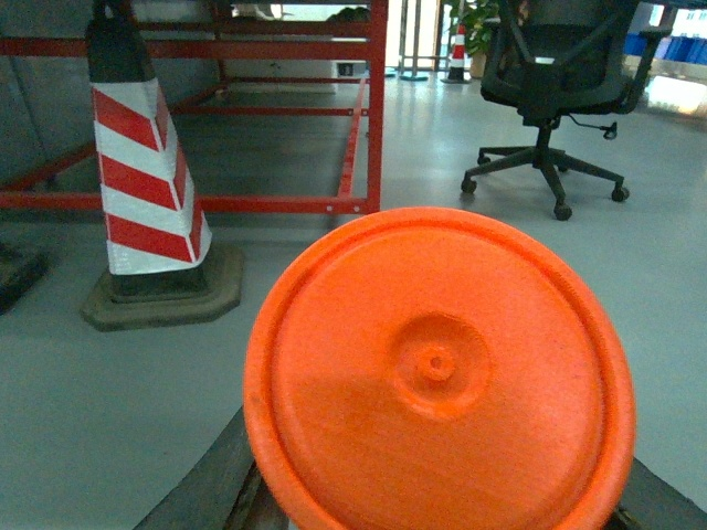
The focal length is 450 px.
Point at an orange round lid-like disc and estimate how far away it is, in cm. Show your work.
Pixel: (438, 380)
Endpoints: (245, 368), (628, 368)
Span in the image = 628 - 245 = 383 px
True span: about 5.5 cm
Distance from the camera = focal length * true span / span in the image = 450 * 5.5 / 383 = 6.5 cm
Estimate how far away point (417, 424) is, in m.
0.063
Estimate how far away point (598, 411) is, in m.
0.062
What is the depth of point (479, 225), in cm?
6.6
